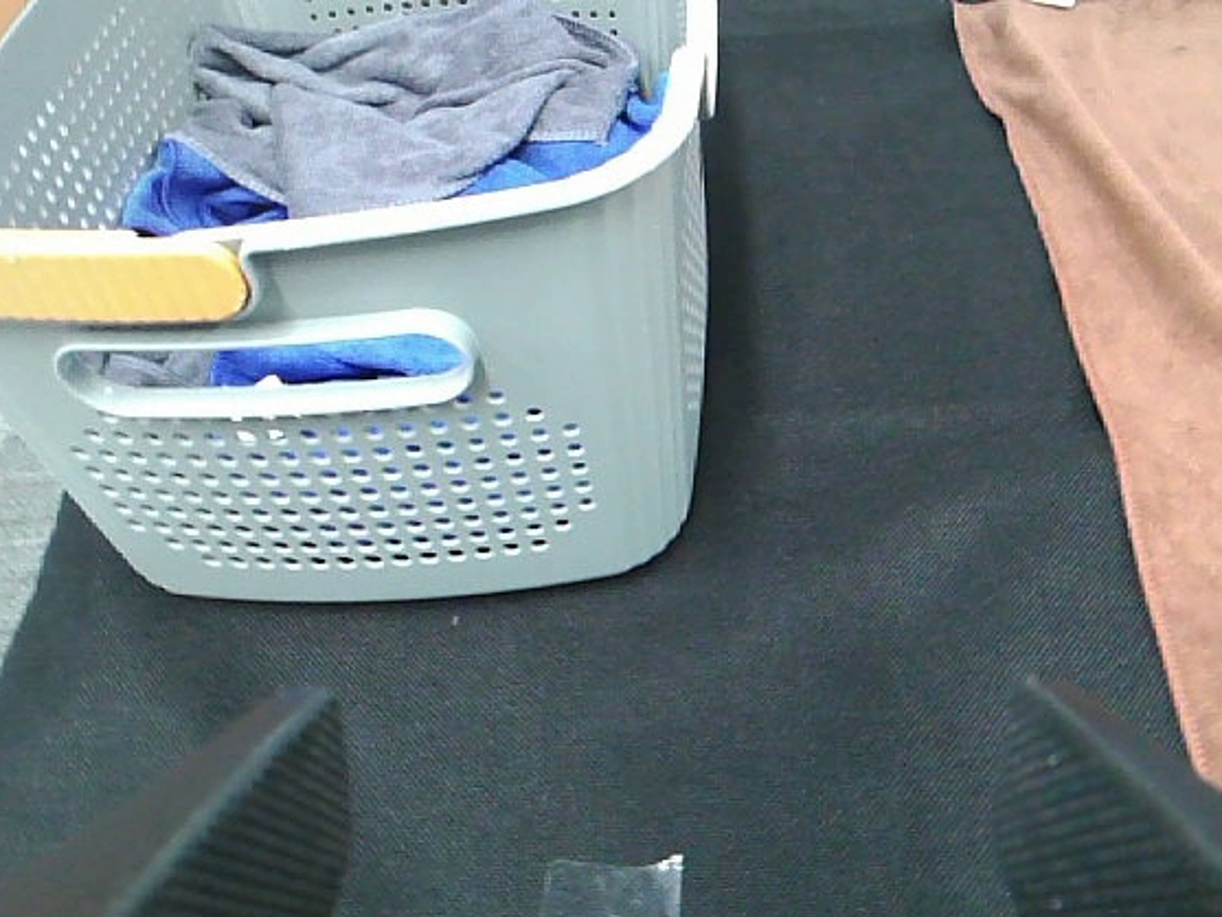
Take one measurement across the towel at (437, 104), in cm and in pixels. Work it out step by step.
Actual size: about 21.6 cm
Edge pixels: (182, 128), (630, 87)
Size in the image = sqrt((630 - 182)^2 + (128 - 87)^2) = 450 px
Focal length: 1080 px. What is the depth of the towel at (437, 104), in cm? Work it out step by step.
Distance from the camera = focal length * actual size / size in the image = 1080 * 21.6 / 450 = 51.8 cm
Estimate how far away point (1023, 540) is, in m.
0.42
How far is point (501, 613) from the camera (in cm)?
42.2
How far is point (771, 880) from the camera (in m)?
0.35
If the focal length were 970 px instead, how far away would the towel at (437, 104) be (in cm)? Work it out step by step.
Distance from the camera = focal length * actual size / size in the image = 970 * 21.6 / 450 = 46.6 cm
